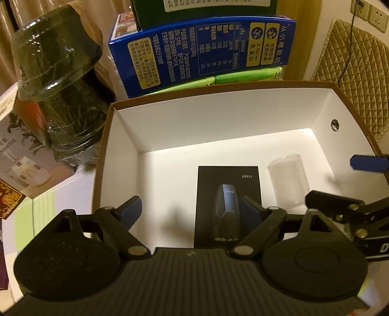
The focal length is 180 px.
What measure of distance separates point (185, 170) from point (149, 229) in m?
0.105

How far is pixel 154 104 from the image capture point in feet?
0.720

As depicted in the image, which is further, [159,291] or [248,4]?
[248,4]

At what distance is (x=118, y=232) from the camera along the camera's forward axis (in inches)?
2.83

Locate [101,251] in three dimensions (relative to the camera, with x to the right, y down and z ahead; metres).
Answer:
(-0.034, 0.036, 0.055)

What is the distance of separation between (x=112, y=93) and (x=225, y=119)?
0.174 meters

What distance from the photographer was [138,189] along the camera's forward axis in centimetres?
26.1

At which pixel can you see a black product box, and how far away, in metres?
(229,192), 0.209 metres

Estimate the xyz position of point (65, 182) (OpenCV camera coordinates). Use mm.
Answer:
(-241, 51, 283)

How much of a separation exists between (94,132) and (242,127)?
0.223 metres

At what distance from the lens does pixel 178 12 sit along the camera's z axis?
0.164 m

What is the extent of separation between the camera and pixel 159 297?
39 millimetres

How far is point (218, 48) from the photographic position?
0.213 meters

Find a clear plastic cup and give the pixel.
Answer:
(288, 181)

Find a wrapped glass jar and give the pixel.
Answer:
[56,97]

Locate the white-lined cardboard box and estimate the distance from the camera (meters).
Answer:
(219, 116), 0.253 meters

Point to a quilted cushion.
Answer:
[352, 80]

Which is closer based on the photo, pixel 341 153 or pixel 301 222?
pixel 301 222

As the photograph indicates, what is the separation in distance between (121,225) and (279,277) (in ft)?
0.236

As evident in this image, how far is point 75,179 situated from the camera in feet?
0.937

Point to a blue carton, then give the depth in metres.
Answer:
(202,51), 0.213 metres

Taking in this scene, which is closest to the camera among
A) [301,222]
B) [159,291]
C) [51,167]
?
[159,291]

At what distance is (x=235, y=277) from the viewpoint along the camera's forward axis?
4.7 cm
